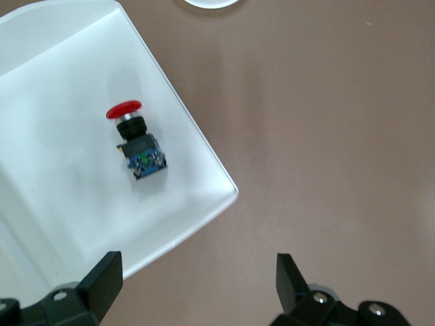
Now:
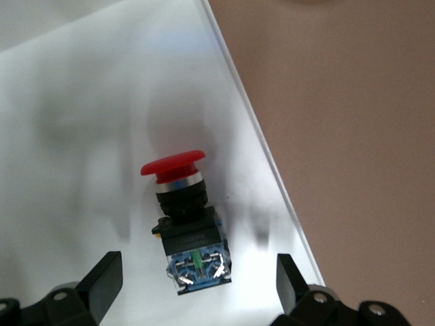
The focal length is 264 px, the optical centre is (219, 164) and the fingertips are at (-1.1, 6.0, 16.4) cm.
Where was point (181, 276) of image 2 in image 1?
[136, 170]
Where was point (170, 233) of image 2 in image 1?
[126, 145]
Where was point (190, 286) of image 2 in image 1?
[142, 174]
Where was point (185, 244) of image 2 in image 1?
[135, 149]
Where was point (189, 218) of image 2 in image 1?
[136, 136]
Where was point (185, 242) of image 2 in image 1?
[134, 148]
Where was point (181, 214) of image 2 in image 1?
[130, 134]
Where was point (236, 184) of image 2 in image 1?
[165, 121]
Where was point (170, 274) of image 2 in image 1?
[130, 169]
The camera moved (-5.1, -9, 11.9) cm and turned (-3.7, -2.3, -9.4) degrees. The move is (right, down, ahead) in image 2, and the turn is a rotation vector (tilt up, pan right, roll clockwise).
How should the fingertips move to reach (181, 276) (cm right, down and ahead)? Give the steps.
Match in image 1: (136, 170)
Lens distortion: small
With the camera's turn undone = (136, 170) rotated by (3.7, 2.3, 9.4) degrees = (149, 140)
Shift in y = 140 - 276 = -136 px
Pixels from centre = 140 - 164 = -24 px
Depth = (focal length * move down - pixels from centre * move ahead) / shift = (264 * (-9) - (-24) * 11.9) / (-136) = (-2376 - (-285.6)) / (-136) = -2090.4 / (-136) = 15.4 cm
Right of the camera = (x - centre x) * depth / focal length = (181 - 219) * 15.4 / 264 = -2.2 cm
Down from the camera = (y - centre y) * depth / focal length = (276 - 164) * 15.4 / 264 = 6.5 cm
Offset = (right, down, depth) - fingertips = (-2.2, 6.5, 15.4) - (-1.1, 6.0, 16.4) = (-1.1, 0.5, -1.0) cm
Would closing now pinch that exact spot? yes
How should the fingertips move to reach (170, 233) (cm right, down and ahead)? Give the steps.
Match in image 1: (126, 145)
Lens distortion: small
With the camera's turn undone = (126, 145) rotated by (3.7, 2.3, 9.4) degrees = (143, 114)
Shift in y = 114 - 233 = -119 px
Pixels from centre = 114 - 164 = -50 px
Depth = (focal length * move down - pixels from centre * move ahead) / shift = (264 * (-9) - (-50) * 11.9) / (-119) = (-2376 - (-595)) / (-119) = -1781 / (-119) = 15.0 cm
Right of the camera = (x - centre x) * depth / focal length = (170 - 219) * 15.0 / 264 = -2.8 cm
Down from the camera = (y - centre y) * depth / focal length = (233 - 164) * 15.0 / 264 = 3.9 cm
Offset = (right, down, depth) - fingertips = (-2.8, 3.9, 15.0) - (-1.1, 6.0, 16.4) = (-1.7, -2.1, -1.4) cm
Would closing now pinch that exact spot? no
